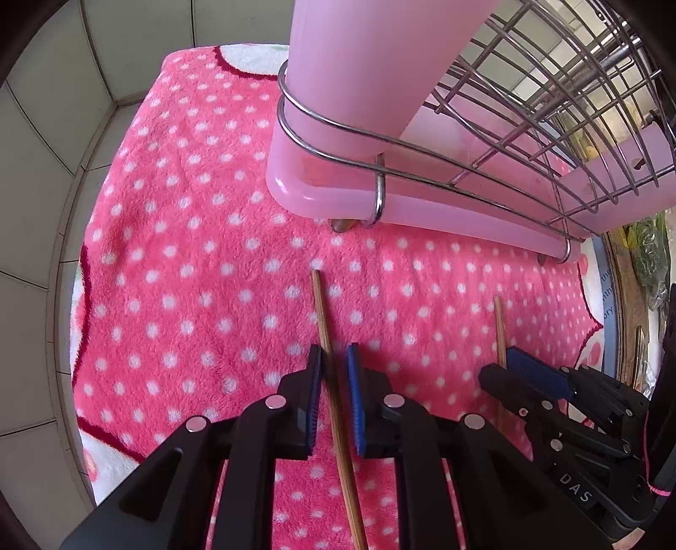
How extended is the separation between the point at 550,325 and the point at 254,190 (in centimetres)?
25.6

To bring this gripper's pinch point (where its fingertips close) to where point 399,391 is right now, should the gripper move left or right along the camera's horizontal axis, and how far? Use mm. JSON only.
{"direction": "right", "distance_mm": 35}

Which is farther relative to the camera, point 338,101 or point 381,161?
point 381,161

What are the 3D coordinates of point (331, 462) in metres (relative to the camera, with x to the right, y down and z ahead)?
(-0.002, 0.093, 0.115)

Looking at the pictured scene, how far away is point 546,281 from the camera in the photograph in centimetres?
18.2

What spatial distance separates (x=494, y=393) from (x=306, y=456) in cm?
11.9

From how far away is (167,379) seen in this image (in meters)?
0.102

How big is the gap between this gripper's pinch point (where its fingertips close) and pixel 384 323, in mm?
31

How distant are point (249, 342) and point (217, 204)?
0.075m

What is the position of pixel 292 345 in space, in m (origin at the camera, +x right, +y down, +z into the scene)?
(-0.021, 0.028, 0.123)

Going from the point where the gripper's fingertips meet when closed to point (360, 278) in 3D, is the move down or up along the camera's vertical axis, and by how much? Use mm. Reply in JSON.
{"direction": "up", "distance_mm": 39}

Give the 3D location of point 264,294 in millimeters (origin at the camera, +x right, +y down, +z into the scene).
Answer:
(-35, 4, 124)

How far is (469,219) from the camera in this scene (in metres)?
0.127

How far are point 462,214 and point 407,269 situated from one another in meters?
0.045

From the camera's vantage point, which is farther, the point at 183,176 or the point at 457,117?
the point at 183,176

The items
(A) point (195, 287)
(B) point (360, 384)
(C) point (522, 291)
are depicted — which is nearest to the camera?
(B) point (360, 384)

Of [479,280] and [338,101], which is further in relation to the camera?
[479,280]

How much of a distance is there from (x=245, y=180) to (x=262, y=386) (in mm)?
110

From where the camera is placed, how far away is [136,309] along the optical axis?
0.104 meters

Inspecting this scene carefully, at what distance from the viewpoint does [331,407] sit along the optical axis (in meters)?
0.119

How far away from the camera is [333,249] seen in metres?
0.139

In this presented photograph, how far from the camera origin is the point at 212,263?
0.394 ft

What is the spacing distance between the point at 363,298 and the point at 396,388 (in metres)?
0.052

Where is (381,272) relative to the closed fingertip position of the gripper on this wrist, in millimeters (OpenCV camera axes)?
(26, -43, 12)

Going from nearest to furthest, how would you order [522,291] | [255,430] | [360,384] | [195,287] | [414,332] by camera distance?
[255,430], [360,384], [195,287], [414,332], [522,291]

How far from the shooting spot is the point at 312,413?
78 mm

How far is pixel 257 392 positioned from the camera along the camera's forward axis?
0.114m
